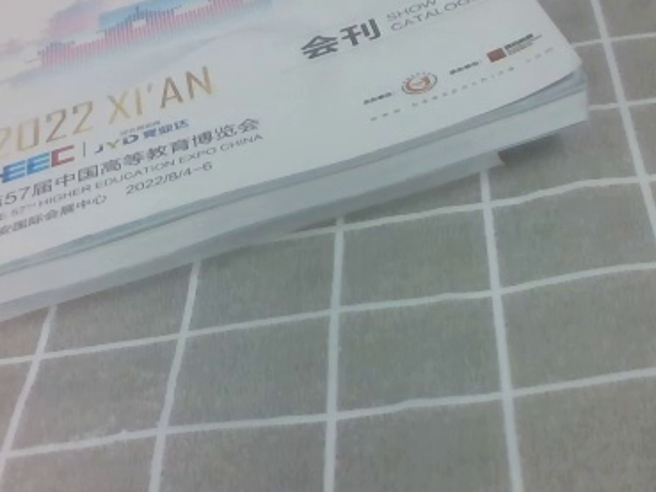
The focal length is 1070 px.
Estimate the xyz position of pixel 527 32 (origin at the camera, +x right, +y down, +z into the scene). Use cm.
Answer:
(6.4, -6.8, 34.6)

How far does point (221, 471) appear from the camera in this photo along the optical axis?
284 mm

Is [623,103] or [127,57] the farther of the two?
[127,57]

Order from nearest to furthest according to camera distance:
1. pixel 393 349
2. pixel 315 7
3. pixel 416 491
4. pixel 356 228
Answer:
pixel 416 491 → pixel 393 349 → pixel 356 228 → pixel 315 7

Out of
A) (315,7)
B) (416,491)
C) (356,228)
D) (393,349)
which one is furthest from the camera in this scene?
(315,7)

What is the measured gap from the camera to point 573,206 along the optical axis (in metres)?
0.33

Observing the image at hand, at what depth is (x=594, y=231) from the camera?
315mm

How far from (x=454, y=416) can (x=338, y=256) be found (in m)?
0.08

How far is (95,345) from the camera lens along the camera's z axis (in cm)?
33.4

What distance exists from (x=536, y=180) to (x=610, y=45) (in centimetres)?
7.2

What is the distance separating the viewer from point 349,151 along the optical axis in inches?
13.00

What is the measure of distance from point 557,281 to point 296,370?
78 millimetres

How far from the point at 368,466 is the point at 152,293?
10.6 cm

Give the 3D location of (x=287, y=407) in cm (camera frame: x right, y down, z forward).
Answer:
(-1.1, 4.5, 29.4)

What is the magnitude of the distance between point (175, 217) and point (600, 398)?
140 mm

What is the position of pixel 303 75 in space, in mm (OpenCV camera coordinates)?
(-8, -57, 363)

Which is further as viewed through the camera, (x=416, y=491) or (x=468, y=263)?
(x=468, y=263)

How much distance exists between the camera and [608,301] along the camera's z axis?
0.29 meters

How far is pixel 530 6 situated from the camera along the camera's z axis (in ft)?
1.17

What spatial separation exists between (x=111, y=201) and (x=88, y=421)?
0.07m

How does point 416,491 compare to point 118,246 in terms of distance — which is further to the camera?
point 118,246

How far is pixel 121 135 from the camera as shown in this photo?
366 millimetres

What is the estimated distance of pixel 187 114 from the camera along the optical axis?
365 mm
